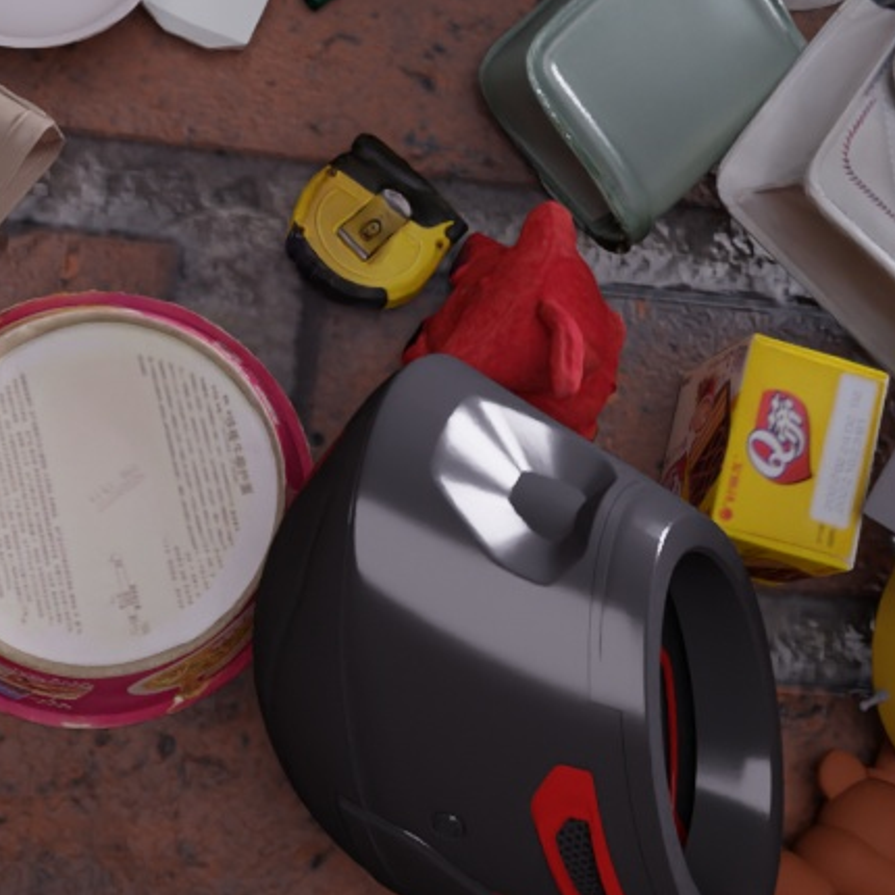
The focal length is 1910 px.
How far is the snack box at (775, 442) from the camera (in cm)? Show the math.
Endpoints: (805, 346), (759, 578)
True size ~ 9.8 cm
Size in the image = sqrt((805 - 759)**2 + (578 - 346)**2) = 237 px
Depth = focal length * true size / size in the image = 1910 * 9.8 / 237 = 79.0 cm
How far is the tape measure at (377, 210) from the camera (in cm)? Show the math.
Endpoints: (310, 178), (426, 284)
True size ~ 6.6 cm
Size in the image = sqrt((426 - 310)**2 + (284 - 178)**2) = 157 px
Depth = focal length * true size / size in the image = 1910 * 6.6 / 157 = 80.3 cm
